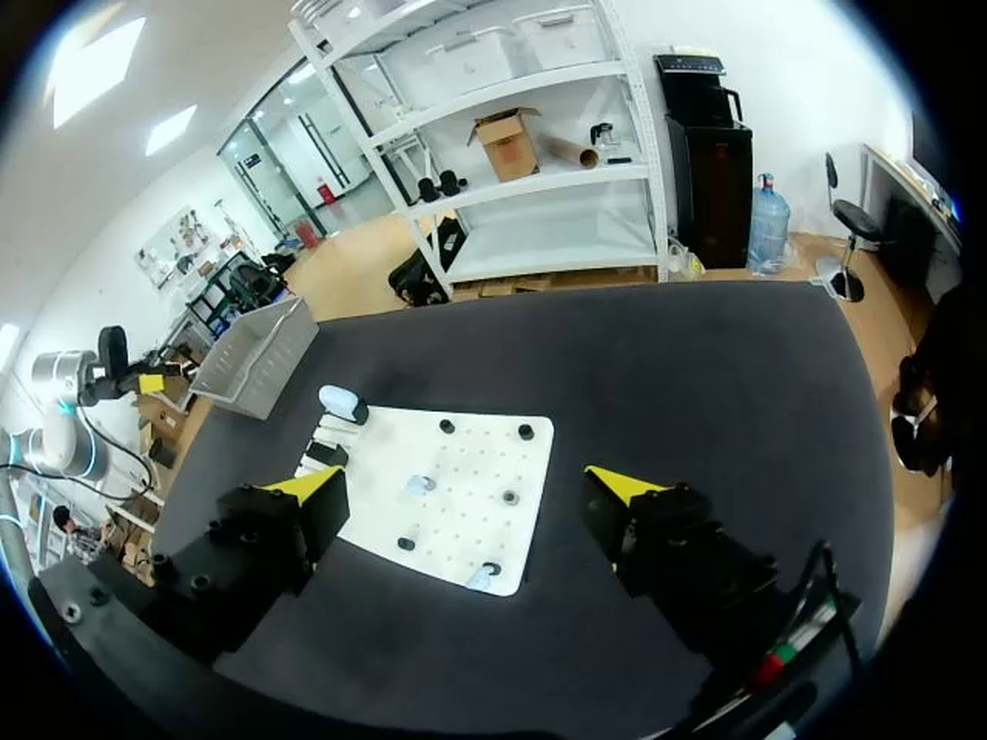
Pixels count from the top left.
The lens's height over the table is 10 inches.
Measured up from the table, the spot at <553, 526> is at 0 inches.
